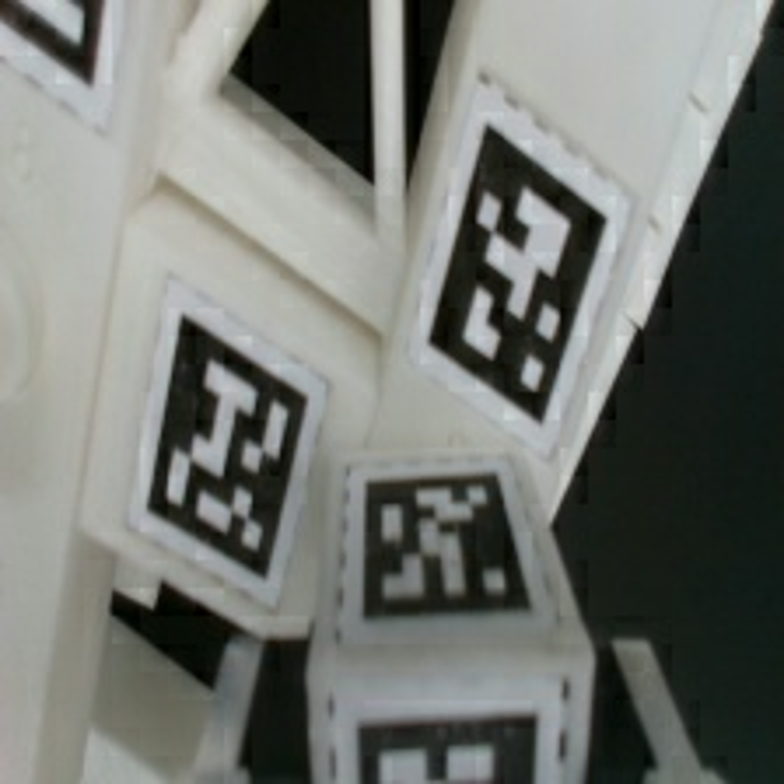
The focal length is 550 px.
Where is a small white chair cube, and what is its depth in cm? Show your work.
Location: (449, 642)
Edge pixels: (320, 619), (579, 619)
Size in the image = 579 − 320 = 259 px
Actual size ≈ 2.9 cm
Depth = focal length × actual size / size in the image = 550 × 2.9 / 259 = 6.2 cm
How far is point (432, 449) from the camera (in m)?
0.093
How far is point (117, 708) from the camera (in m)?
0.193
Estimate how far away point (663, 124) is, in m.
0.084
